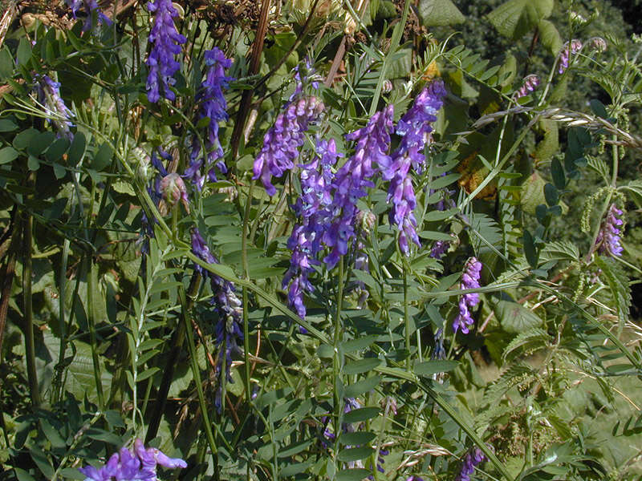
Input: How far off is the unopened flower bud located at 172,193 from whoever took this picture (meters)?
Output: 0.379
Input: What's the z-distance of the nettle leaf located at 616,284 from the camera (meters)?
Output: 0.406
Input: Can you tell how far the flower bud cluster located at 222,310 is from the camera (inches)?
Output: 17.0
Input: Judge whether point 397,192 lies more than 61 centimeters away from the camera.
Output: no
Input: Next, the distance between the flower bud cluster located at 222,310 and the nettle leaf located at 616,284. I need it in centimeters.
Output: 16.8
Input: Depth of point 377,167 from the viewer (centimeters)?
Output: 40.2
